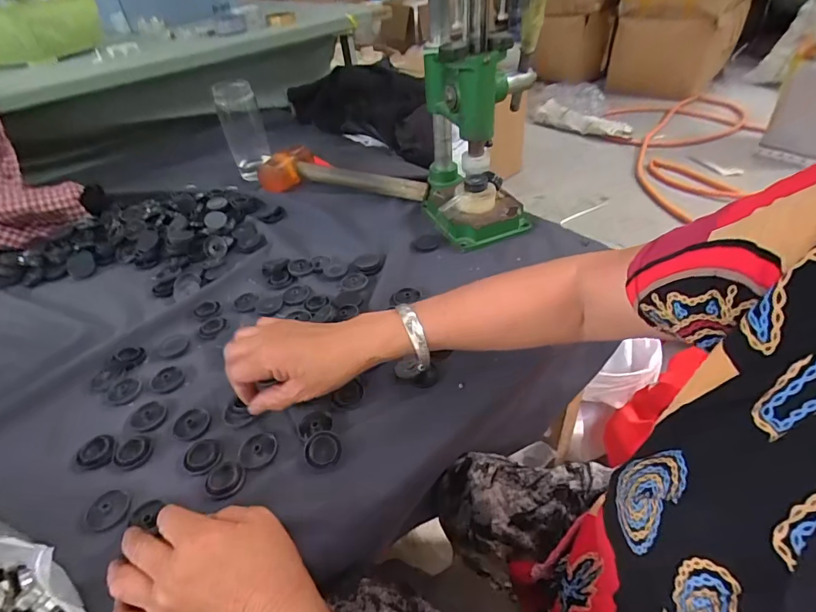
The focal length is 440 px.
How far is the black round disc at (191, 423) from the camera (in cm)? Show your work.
Endpoints: (173, 425), (209, 425)
True span ≈ 3.5 cm
Span in pixels = 209 − 173 = 36 px
Depth = focal length × true span / span in pixels = 440 × 3.5 / 36 = 42.8 cm
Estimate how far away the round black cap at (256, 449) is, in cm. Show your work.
Endpoints: (239, 450), (277, 450)
True span ≈ 3.4 cm
Span in pixels = 277 − 239 = 38 px
Depth = focal length × true span / span in pixels = 440 × 3.4 / 38 = 39.4 cm
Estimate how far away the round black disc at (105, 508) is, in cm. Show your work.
Endpoints: (126, 493), (89, 530)
True span ≈ 4.4 cm
Span in pixels = √((126 − 89)² + (530 − 493)²) = 52 px
Depth = focal length × true span / span in pixels = 440 × 4.4 / 52 = 37.2 cm
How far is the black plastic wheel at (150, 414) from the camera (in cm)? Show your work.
Endpoints: (130, 416), (166, 416)
True span ≈ 3.7 cm
Span in pixels = 166 − 130 = 36 px
Depth = focal length × true span / span in pixels = 440 × 3.7 / 36 = 45.2 cm
